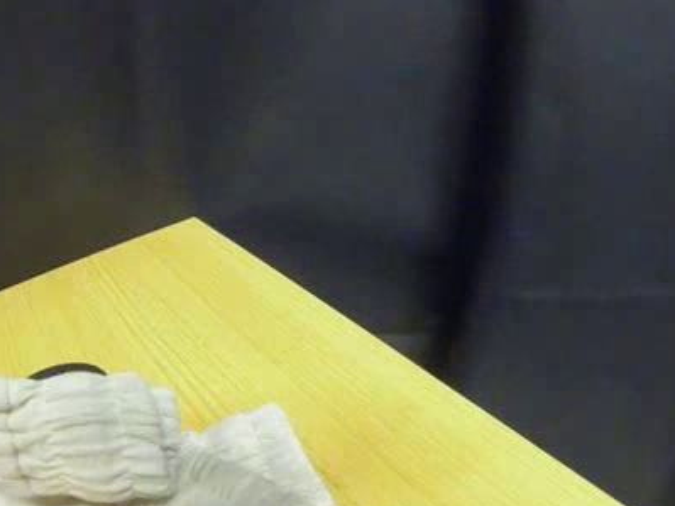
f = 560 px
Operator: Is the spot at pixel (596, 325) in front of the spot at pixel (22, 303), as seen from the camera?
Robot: no
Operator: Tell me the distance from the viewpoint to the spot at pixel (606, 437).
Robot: 46.1 centimeters
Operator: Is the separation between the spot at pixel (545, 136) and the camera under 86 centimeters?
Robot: yes
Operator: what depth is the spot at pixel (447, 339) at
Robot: 46.4 centimeters
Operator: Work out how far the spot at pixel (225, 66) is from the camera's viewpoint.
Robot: 29.7 centimeters
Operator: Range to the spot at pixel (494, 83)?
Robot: 38.4 centimeters
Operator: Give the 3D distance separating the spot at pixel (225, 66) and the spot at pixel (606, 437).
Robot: 49.0 centimeters
